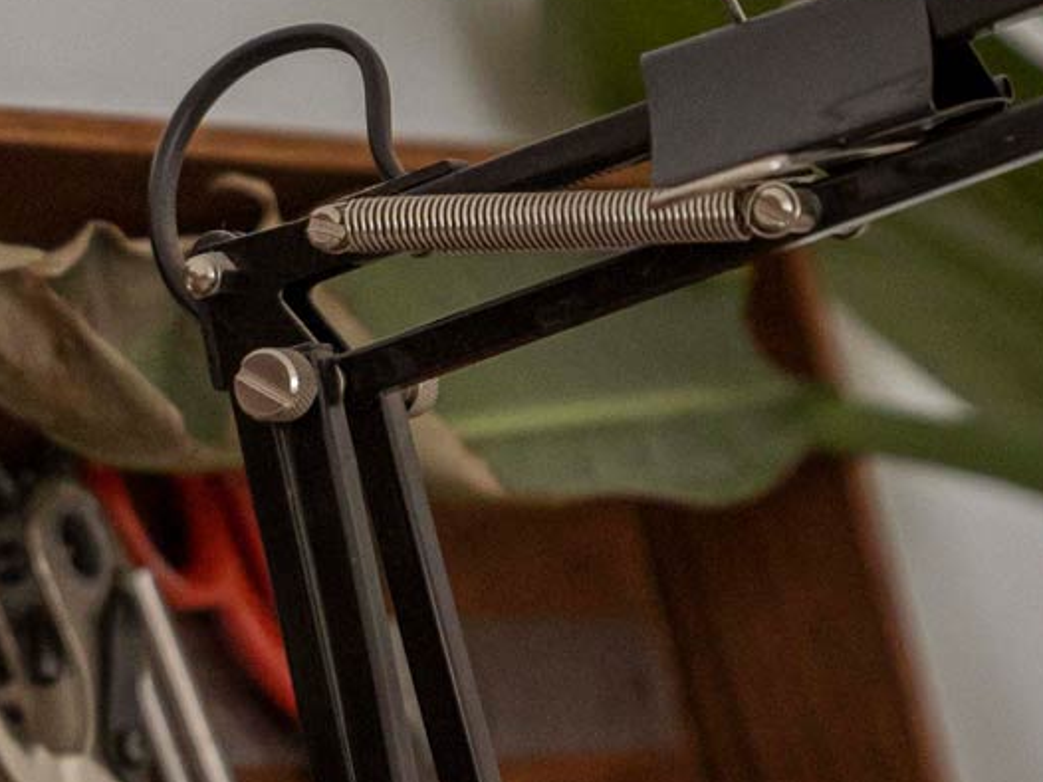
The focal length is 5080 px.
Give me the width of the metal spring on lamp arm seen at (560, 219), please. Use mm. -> 8 mm.
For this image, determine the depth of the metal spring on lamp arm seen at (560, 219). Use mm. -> 745 mm.
